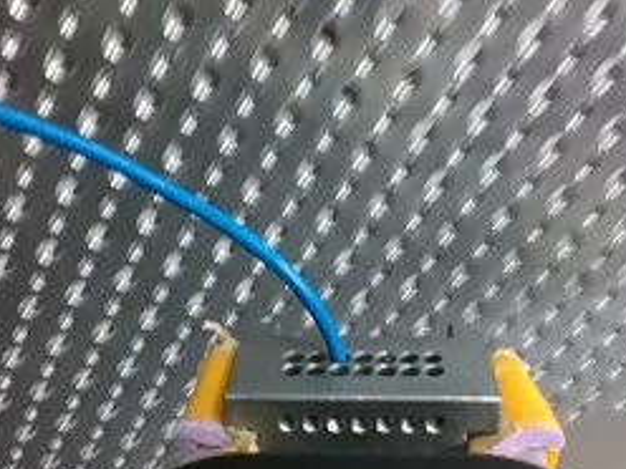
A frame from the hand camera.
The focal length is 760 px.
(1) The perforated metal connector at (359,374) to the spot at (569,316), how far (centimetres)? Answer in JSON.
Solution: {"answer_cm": 20.3}
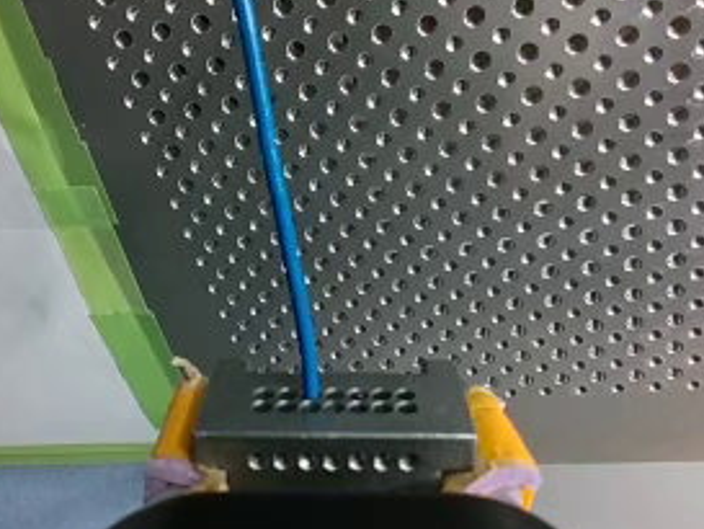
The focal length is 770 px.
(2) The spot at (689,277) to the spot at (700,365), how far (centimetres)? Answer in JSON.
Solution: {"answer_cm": 6.4}
